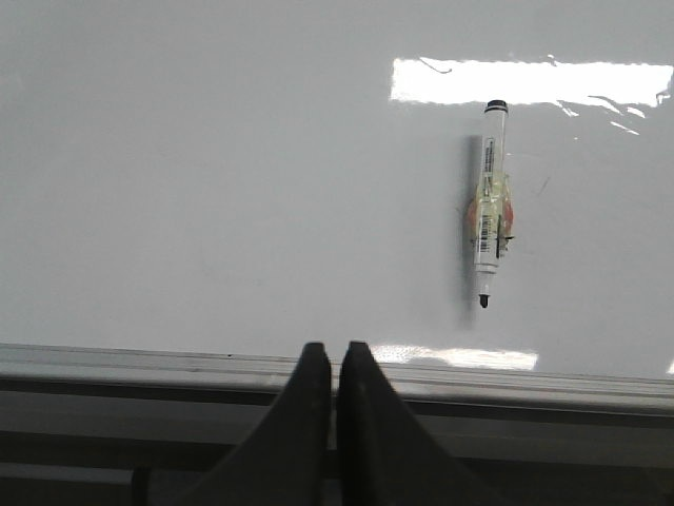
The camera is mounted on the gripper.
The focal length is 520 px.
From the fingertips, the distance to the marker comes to 23.5 centimetres.
